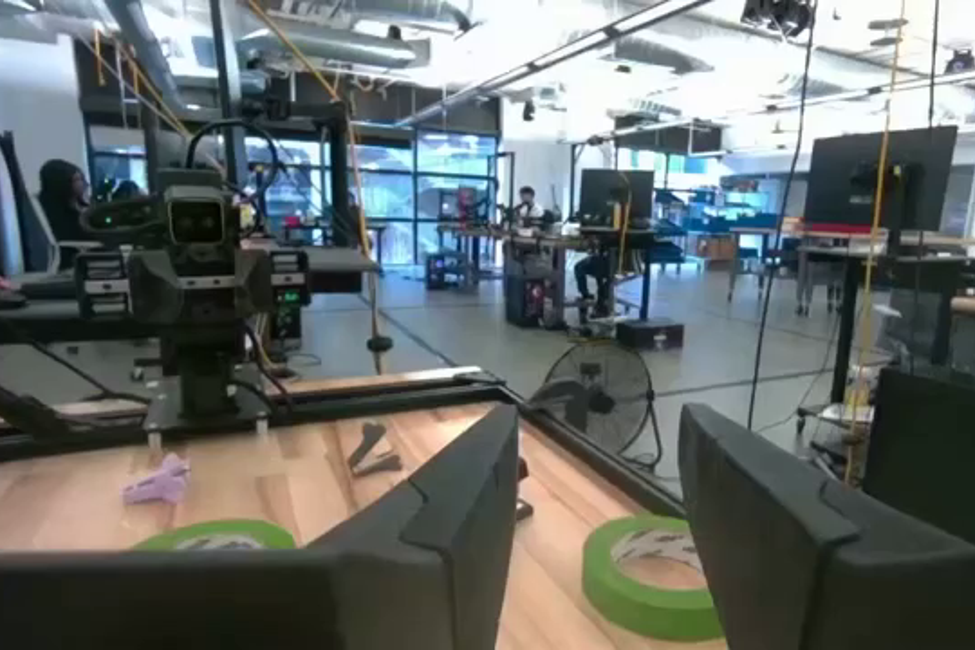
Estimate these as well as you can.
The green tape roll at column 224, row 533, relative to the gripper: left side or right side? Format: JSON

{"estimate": "left"}

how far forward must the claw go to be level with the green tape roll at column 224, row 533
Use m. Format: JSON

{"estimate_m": 0.259}

